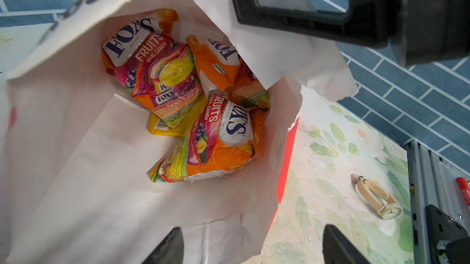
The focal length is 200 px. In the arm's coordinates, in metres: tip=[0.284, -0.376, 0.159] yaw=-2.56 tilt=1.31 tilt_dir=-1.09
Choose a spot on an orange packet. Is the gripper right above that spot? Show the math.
Orange packet: at (216, 59)
Where the gripper would land: below the picture
Offset right in the picture ≈ -0.034 m
Offset up in the picture ≈ 0.188 m
Picture right, in the arm's axes = (cos(yaw), sin(yaw)) = (cos(-2.56), sin(-2.56)) = (-0.836, -0.549)
Picture up, in the arm's axes = (-sin(yaw), cos(yaw)) = (0.549, -0.836)
Move = offset right × picture right + offset up × picture up = -0.034 × (-0.836, -0.549) + 0.188 × (0.549, -0.836) = (0.132, -0.139) m
New position = tip + move = (0.284, -0.376) + (0.132, -0.139) = (0.416, -0.515) m
Length of the move = √(0.132² + (-0.139)²) = 0.192 m
Lined up (within 0.02 m)? 0.192 ≥ 0.02, so no
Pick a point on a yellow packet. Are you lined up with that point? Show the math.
Yellow packet: at (164, 126)
Where the gripper would land: below the picture
Offset right in the picture ≈ -0.083 m
Offset up in the picture ≈ 0.174 m
Picture right, in the arm's axes = (cos(yaw), sin(yaw)) = (cos(-2.56), sin(-2.56)) = (-0.836, -0.549)
Picture up, in the arm's axes = (-sin(yaw), cos(yaw)) = (0.549, -0.836)
Move = offset right × picture right + offset up × picture up = -0.083 × (-0.836, -0.549) + 0.174 × (0.549, -0.836) = (0.165, -0.100) m
New position = tip + move = (0.284, -0.376) + (0.165, -0.100) = (0.449, -0.476) m
Length of the move = √(0.165² + (-0.100)²) = 0.193 m
Lined up (within 0.02 m)? 0.193 ≥ 0.02, so no
